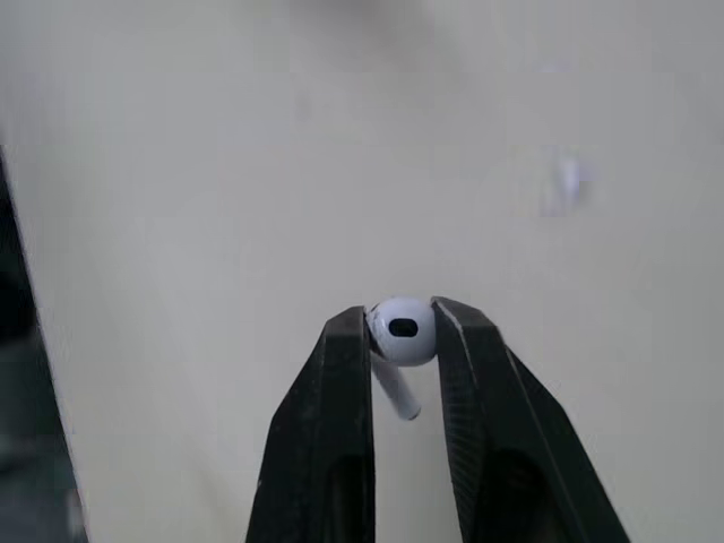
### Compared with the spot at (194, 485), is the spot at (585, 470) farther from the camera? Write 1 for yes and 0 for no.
0

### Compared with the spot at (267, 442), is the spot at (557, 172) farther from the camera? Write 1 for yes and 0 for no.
1

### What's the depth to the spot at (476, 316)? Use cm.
8.6 centimeters

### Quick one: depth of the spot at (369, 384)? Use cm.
7.0 centimeters

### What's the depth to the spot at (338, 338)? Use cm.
7.8 centimeters

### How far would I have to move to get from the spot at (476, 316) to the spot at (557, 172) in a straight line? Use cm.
17.8 centimeters

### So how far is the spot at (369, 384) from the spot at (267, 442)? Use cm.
1.8 centimeters

